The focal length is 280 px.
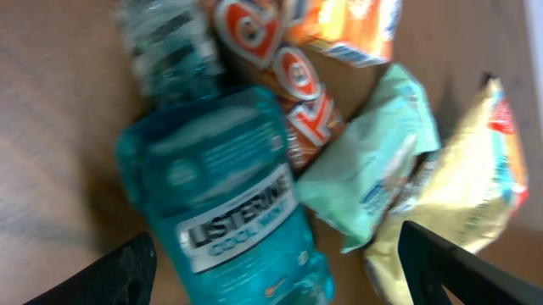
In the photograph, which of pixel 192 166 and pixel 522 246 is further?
pixel 522 246

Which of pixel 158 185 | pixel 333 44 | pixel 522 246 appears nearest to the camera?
pixel 158 185

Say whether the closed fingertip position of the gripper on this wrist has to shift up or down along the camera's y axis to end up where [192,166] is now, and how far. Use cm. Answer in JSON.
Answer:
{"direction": "up", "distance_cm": 2.9}

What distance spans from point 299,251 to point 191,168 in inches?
2.75

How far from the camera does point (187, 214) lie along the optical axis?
0.330 ft

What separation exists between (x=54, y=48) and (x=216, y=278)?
107 mm

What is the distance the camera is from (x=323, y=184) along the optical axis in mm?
145

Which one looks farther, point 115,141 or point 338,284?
point 338,284

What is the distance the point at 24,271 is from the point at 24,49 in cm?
8.3

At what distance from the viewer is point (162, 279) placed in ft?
0.439

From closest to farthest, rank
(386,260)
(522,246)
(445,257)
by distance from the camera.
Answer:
(445,257), (386,260), (522,246)

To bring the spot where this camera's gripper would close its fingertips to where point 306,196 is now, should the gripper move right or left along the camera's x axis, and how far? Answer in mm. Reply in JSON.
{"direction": "right", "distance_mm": 20}

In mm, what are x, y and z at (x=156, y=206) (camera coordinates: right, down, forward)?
(-41, 20, 100)

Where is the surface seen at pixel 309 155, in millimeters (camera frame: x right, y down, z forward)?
(22, 2, 148)

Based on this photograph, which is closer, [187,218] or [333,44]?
[187,218]

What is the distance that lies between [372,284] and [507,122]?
0.558ft

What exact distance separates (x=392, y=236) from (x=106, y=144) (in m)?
0.182

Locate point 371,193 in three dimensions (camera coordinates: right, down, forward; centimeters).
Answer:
(5.8, 2.4, 15.6)

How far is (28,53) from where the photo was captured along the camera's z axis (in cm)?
9.8

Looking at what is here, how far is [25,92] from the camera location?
0.324 feet

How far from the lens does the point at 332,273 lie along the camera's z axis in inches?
8.02

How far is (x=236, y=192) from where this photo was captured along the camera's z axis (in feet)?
0.348

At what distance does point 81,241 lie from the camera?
0.114 meters

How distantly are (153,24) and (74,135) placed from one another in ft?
0.176

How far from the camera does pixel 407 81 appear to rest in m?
0.184

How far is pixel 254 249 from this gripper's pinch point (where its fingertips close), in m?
0.021

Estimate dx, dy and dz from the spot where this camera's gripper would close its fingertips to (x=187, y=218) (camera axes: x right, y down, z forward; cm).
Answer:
(-3.0, -1.0, 0.6)
